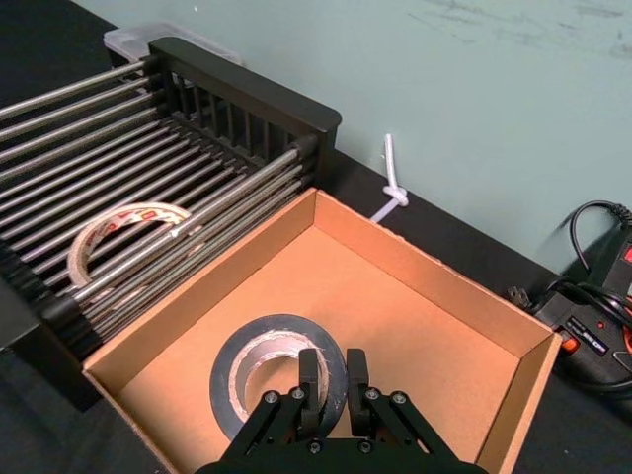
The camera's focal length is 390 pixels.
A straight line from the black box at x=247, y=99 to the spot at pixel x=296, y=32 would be 4 inches long.
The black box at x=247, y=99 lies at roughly 12 inches from the camera.
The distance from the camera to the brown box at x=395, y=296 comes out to 12 inches.
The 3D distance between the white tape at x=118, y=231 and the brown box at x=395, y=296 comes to 9 inches.
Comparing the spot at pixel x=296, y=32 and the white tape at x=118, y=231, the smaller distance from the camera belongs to the white tape at x=118, y=231.
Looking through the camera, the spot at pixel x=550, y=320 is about 10 inches away.
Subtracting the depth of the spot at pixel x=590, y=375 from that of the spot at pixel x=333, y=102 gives 6 inches.
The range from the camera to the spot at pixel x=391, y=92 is 13 inches.
